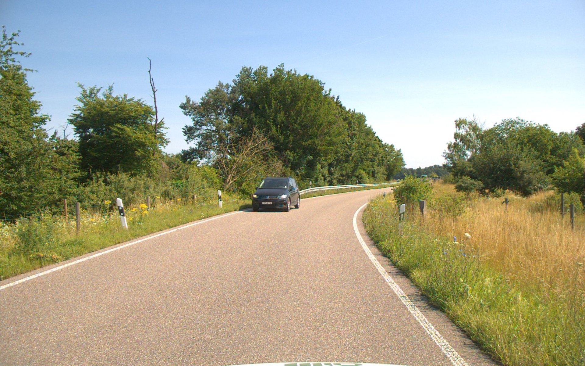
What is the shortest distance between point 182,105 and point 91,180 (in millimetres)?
21859

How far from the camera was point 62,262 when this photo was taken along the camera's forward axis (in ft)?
28.7

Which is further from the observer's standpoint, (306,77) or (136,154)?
(306,77)

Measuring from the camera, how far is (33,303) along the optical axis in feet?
19.2

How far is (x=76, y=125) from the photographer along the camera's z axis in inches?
1185

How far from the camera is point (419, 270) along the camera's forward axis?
781 centimetres

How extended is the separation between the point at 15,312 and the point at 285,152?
43812mm

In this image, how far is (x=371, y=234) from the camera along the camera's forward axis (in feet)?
45.2

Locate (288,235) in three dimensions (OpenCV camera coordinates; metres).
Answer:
(-0.25, 1.45, 13.54)

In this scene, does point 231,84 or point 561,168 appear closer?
point 561,168

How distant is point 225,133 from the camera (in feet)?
154

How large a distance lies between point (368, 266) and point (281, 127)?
41.7 m

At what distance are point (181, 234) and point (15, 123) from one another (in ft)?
51.3

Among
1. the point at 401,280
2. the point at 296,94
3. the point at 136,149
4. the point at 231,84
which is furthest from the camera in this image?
the point at 231,84

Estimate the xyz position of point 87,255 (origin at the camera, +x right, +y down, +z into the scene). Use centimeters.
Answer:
(-410, 140, 965)

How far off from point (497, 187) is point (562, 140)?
36.5 metres

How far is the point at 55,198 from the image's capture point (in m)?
23.5

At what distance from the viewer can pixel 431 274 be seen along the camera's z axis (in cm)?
713

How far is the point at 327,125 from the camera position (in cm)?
4963

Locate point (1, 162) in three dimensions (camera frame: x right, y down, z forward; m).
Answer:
(-13.54, -0.78, 22.51)

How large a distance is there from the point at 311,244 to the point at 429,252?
13.2 feet

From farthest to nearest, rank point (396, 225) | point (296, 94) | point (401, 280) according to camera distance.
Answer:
point (296, 94) > point (396, 225) > point (401, 280)
